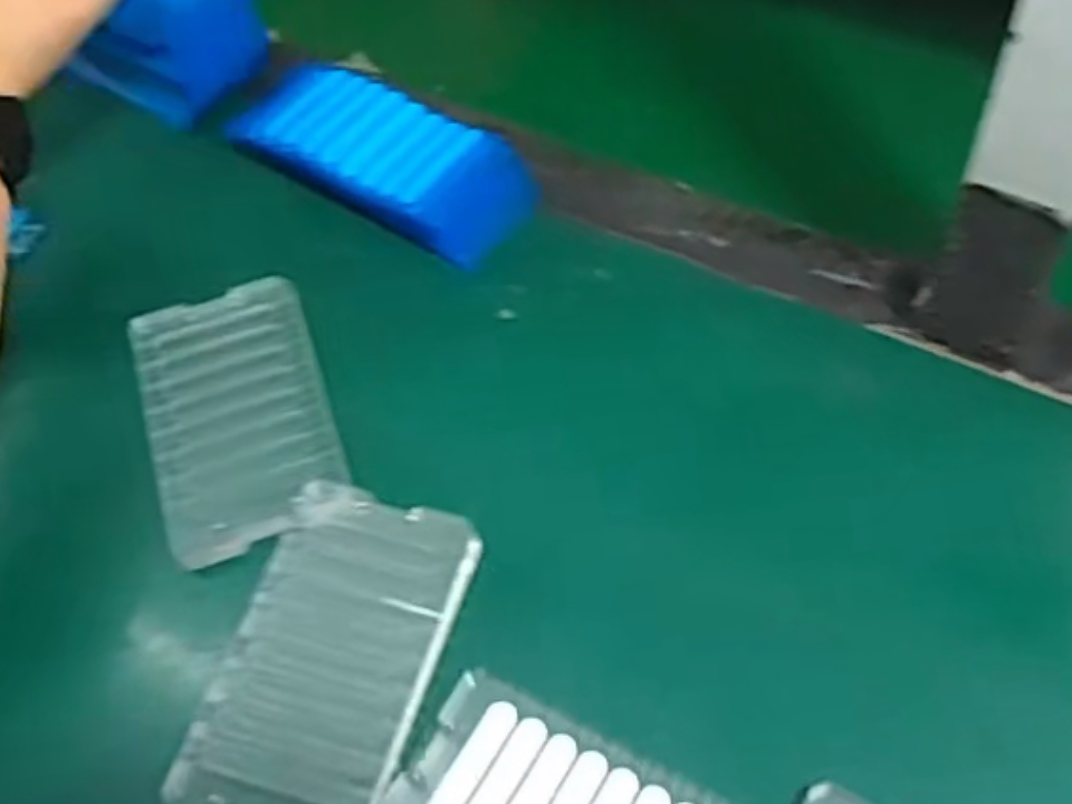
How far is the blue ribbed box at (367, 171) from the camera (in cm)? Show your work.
Edge pixels: (267, 93), (517, 226)
Actual size ≈ 13.1 cm
Apparent size = sqrt((517 - 267)^2 + (226 - 93)^2) = 283 px
Focal length ≈ 1130 px
Depth = focal length * actual size / apparent size = 1130 * 13.1 / 283 = 52.3 cm
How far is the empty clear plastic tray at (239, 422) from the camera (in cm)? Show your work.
Edge pixels: (169, 306), (241, 555)
Actual size ≈ 10.6 cm
Apparent size = sqrt((241 - 169)^2 + (555 - 306)^2) = 259 px
Depth = focal length * actual size / apparent size = 1130 * 10.6 / 259 = 46.2 cm
